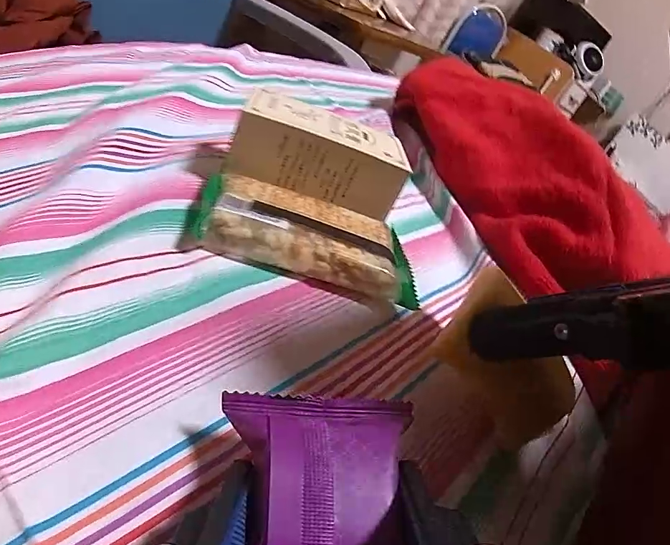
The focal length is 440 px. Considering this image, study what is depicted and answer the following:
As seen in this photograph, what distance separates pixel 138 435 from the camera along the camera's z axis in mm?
117

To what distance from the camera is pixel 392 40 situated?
968 mm

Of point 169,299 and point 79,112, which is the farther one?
point 79,112

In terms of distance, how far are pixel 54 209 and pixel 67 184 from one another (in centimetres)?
2.0

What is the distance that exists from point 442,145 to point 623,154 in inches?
106.77

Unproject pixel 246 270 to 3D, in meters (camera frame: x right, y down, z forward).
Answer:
(-0.040, -0.001, 0.195)

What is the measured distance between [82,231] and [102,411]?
89 mm

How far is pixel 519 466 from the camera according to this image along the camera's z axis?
0.170 meters

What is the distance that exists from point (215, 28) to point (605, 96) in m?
2.425

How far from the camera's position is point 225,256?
0.197 m

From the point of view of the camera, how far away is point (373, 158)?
23.1cm

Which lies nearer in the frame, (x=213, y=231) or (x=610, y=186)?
(x=213, y=231)

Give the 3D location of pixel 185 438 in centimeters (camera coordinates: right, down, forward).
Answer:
(-4.7, 5.0, 12.4)

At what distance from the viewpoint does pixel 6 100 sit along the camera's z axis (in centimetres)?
22.5

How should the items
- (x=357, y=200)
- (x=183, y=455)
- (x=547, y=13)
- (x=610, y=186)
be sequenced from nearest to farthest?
(x=183, y=455)
(x=357, y=200)
(x=610, y=186)
(x=547, y=13)

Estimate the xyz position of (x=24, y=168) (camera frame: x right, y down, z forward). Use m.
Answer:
(-0.159, -0.063, 0.185)

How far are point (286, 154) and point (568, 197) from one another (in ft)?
0.655

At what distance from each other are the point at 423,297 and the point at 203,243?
0.390ft

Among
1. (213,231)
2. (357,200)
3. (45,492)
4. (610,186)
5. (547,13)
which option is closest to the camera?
(45,492)

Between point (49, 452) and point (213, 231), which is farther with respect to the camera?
point (213, 231)

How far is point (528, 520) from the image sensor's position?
15.0 cm

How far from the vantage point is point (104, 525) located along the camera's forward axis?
0.092m

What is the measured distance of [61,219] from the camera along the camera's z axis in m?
0.167
